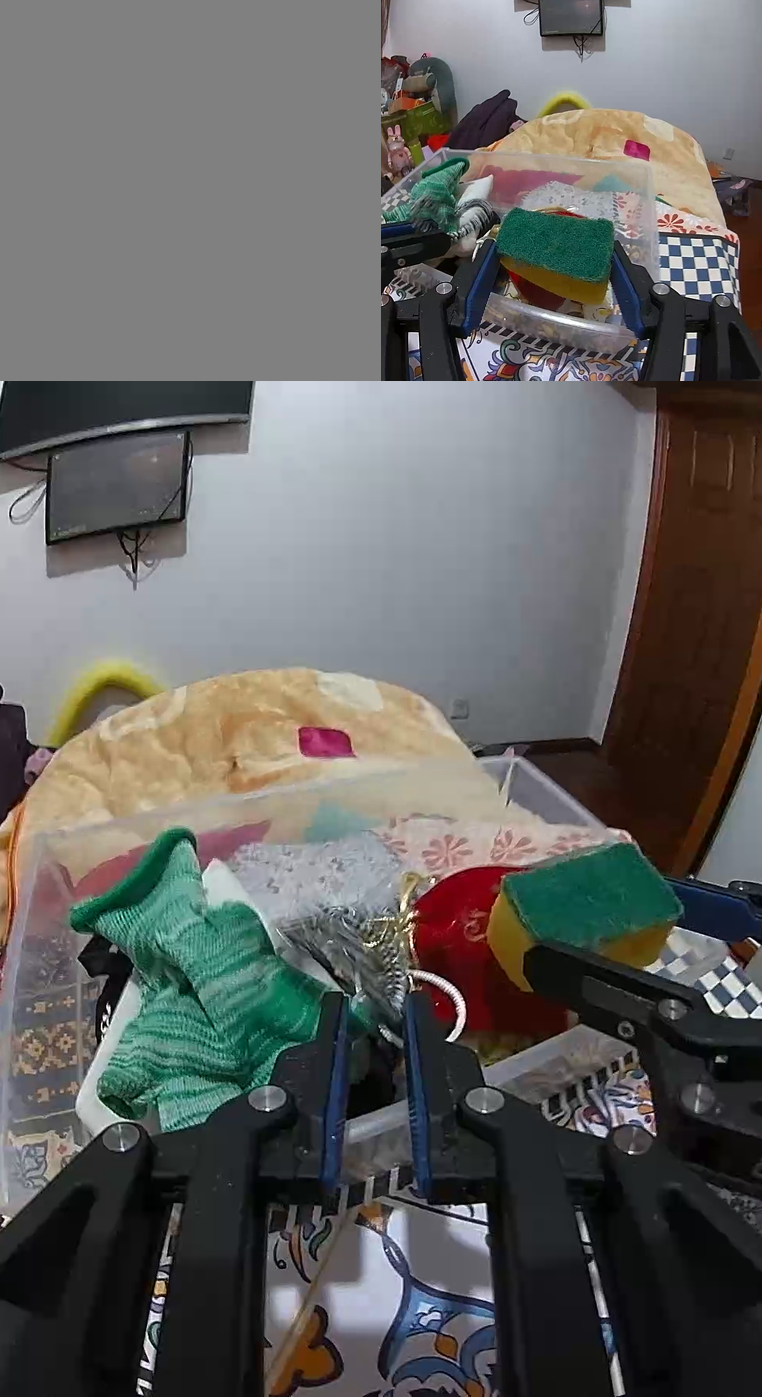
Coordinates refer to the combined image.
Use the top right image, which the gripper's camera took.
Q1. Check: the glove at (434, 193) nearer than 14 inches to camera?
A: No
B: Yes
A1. B: Yes

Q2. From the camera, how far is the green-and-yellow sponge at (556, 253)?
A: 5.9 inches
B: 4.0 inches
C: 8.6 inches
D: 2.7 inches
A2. B: 4.0 inches

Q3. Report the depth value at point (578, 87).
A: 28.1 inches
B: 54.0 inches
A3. B: 54.0 inches

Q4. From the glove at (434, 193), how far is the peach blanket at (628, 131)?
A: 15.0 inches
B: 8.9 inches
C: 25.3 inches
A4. C: 25.3 inches

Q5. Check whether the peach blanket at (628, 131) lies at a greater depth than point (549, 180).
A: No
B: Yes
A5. B: Yes

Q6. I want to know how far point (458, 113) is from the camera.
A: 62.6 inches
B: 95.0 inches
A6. A: 62.6 inches

